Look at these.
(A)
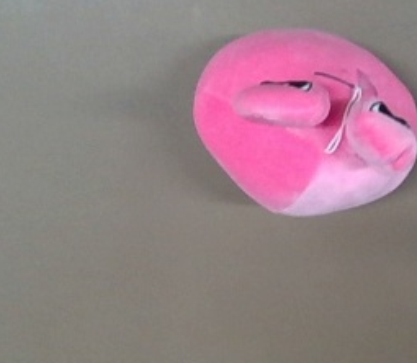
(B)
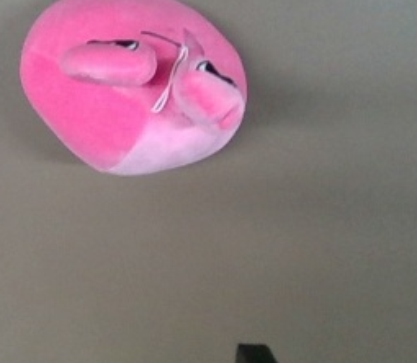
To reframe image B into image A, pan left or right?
Left
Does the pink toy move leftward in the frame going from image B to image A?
No
